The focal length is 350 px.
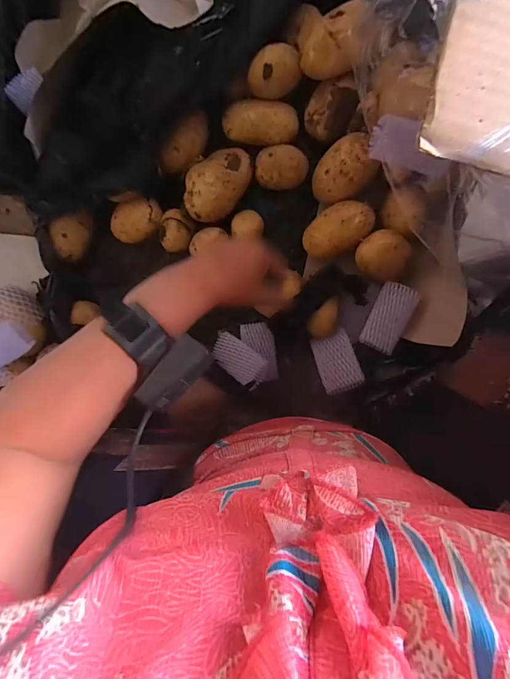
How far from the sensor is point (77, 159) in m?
0.529

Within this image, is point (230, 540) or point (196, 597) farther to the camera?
point (230, 540)

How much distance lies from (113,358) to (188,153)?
41.7cm

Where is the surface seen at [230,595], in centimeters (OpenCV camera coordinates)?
(-1.2, 12.5, 16.8)

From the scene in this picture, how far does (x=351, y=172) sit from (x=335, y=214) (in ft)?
0.194

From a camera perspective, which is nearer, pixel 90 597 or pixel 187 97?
pixel 90 597

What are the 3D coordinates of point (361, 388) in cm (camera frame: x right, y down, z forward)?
(15.7, 7.2, 51.0)

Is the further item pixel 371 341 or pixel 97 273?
pixel 97 273

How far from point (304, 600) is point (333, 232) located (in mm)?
461

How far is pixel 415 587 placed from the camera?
0.157 meters

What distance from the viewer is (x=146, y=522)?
210mm

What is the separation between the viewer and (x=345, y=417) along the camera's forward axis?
50.7 centimetres

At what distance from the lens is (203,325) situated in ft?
1.916

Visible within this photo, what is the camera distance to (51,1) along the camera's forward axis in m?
0.583

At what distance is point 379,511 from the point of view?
0.182m

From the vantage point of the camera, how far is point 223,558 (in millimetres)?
182

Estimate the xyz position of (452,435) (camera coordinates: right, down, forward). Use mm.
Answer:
(215, 104, 376)

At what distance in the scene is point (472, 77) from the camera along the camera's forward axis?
191 millimetres

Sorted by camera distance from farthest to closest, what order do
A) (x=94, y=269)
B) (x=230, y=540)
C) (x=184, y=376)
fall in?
(x=94, y=269) → (x=184, y=376) → (x=230, y=540)

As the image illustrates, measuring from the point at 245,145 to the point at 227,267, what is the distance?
329 mm

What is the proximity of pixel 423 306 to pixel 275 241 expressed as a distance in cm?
26.6

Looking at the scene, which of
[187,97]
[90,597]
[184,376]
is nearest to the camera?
[90,597]

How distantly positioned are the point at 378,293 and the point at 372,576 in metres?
0.436
